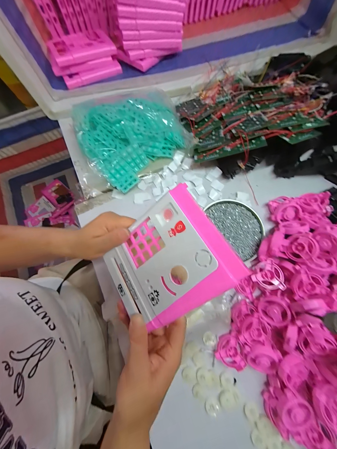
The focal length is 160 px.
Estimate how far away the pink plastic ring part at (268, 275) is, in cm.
30.8
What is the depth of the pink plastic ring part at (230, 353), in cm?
29.4
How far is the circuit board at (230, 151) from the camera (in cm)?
35.9
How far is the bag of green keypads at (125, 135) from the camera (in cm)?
38.4
